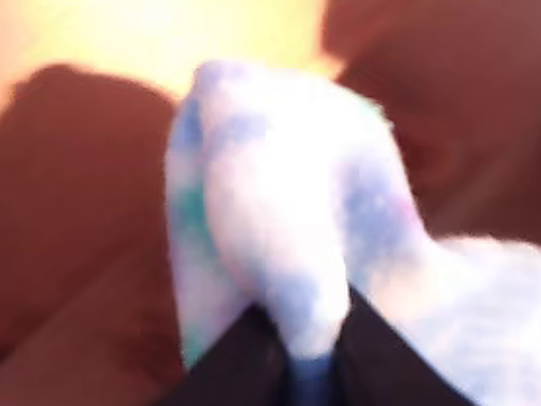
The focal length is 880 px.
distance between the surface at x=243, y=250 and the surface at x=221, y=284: 1.1 centimeters.
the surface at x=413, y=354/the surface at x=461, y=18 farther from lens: The surface at x=461, y=18.
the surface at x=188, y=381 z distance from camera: 10.0 centimeters.
